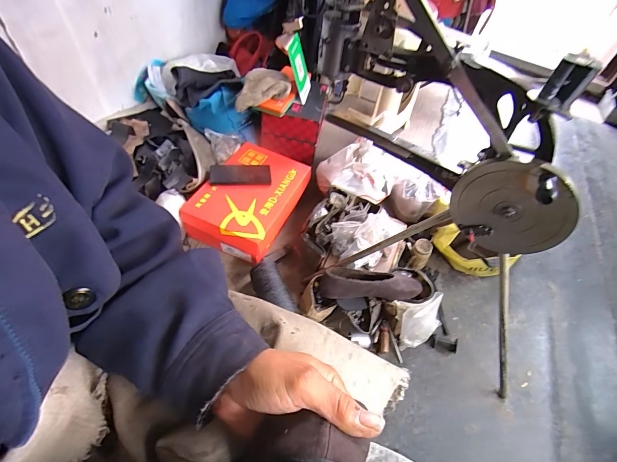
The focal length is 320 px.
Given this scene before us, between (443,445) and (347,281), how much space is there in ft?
1.261

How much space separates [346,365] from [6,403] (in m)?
0.257

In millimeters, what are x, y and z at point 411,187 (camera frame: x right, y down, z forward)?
(307, -129, 925)

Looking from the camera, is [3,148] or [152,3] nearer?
[3,148]

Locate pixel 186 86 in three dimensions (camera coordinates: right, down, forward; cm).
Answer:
(-32.7, -39.4, 89.7)

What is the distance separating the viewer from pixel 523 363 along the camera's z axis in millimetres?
739

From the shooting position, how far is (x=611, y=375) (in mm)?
722

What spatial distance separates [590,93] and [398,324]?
58.15 inches

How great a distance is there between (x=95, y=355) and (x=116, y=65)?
2.657 ft

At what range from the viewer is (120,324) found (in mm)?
263

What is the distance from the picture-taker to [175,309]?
264 mm

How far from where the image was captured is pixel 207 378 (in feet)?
0.780

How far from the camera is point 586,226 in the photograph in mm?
979

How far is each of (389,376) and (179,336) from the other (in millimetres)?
237

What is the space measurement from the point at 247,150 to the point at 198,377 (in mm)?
754

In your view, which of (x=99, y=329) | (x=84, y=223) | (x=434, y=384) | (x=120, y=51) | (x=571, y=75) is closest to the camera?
(x=84, y=223)

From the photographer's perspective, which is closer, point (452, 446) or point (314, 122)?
point (452, 446)

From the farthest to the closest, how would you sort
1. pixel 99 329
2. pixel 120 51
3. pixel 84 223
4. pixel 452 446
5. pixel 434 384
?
pixel 120 51
pixel 434 384
pixel 452 446
pixel 99 329
pixel 84 223

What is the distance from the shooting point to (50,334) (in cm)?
20.6

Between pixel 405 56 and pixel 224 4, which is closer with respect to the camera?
pixel 405 56

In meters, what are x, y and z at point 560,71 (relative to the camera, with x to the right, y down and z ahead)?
(0.274, -0.173, 0.330)

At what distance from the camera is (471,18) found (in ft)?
4.855

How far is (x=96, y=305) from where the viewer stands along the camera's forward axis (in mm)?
250
